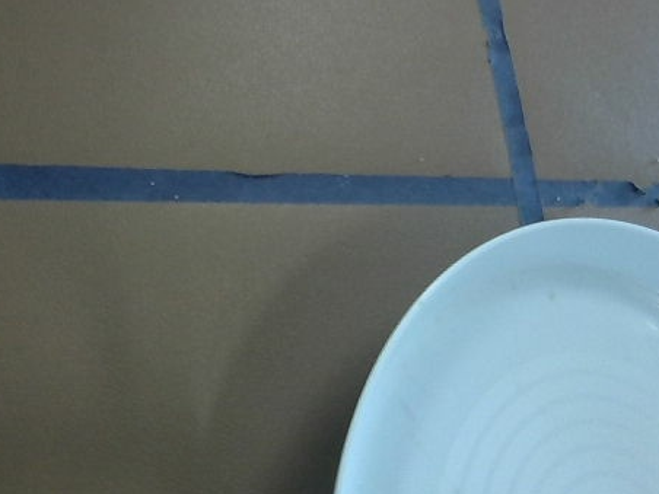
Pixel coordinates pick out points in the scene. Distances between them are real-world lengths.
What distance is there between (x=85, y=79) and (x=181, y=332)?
0.248 ft

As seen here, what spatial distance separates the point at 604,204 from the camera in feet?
0.806

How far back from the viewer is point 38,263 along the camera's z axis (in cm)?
16.8

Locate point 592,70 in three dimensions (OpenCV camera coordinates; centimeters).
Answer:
(9.9, -6.7, 25.9)

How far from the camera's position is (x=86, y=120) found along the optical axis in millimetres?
182

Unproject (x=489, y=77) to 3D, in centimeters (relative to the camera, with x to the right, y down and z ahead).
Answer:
(5.6, -5.9, 23.9)

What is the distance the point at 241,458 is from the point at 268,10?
134 mm

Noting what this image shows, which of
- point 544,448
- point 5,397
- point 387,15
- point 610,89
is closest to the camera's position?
point 5,397

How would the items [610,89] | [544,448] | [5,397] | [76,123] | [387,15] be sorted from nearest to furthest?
[5,397] < [76,123] < [544,448] < [387,15] < [610,89]

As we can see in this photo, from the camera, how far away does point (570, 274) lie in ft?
0.707

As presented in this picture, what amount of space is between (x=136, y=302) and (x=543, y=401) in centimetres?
12.3

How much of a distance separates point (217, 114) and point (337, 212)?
4.6 cm

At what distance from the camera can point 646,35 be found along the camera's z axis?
275mm

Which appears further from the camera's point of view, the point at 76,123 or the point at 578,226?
the point at 578,226

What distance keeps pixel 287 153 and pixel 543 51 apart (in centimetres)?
11.3

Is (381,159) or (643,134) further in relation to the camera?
(643,134)

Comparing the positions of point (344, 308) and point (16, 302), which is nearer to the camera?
point (16, 302)

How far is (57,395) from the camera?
0.536 feet

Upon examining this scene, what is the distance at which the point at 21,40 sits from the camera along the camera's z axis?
180 mm

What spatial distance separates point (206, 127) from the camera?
19.5cm

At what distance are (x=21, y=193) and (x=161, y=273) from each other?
4.2 centimetres

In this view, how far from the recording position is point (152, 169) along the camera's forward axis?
0.186 metres

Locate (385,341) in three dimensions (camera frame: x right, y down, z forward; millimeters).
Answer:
(16, 27, 200)
